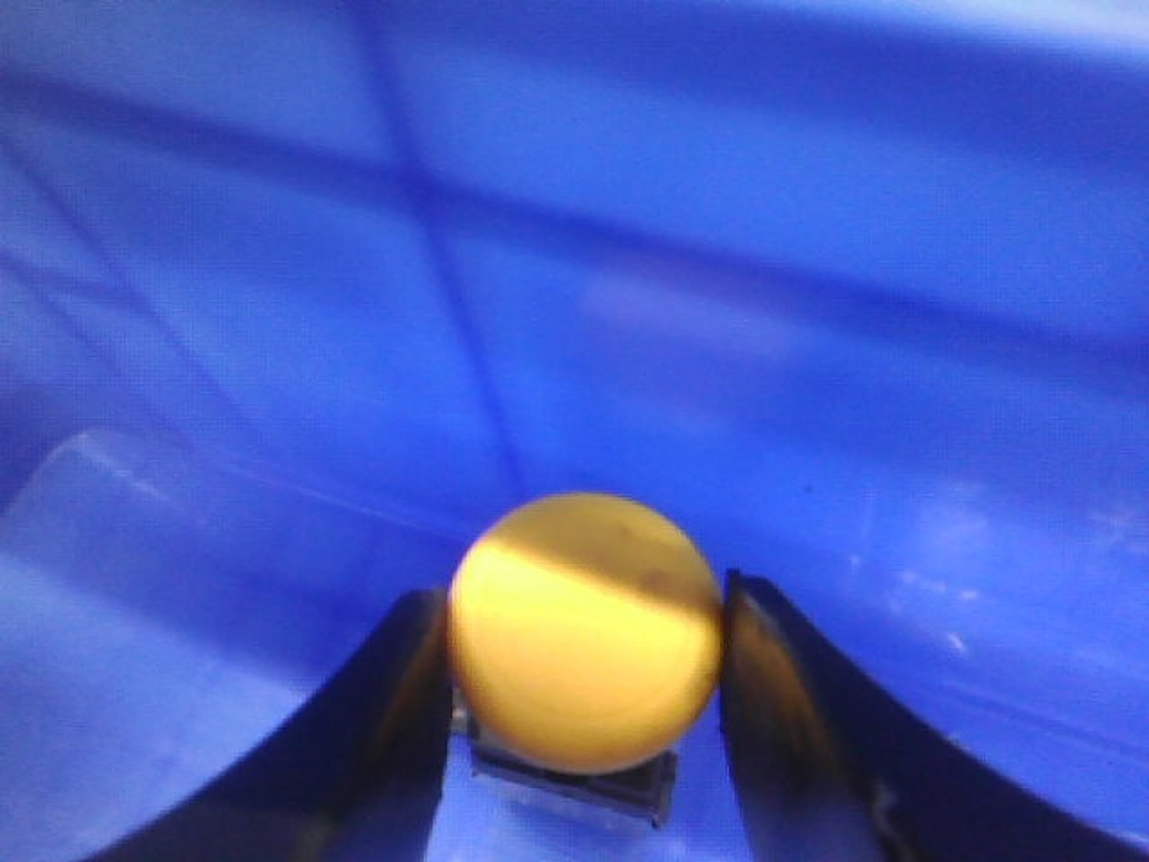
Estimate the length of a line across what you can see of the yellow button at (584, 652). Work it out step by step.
Real size ≈ 3.6 cm
Endpoints: (584, 492), (584, 774)
Apparent size = 774 - 492 = 282 px
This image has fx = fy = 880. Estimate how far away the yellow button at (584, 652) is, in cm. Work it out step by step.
Depth = focal length * real size / apparent size = 880 * 3.6 / 282 = 11.2 cm
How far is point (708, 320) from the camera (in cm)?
9.5
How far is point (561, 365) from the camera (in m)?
0.11
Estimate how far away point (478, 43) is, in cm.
7.3
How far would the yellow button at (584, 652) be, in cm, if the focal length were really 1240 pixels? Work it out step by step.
Depth = focal length * real size / apparent size = 1240 * 3.6 / 282 = 15.8 cm
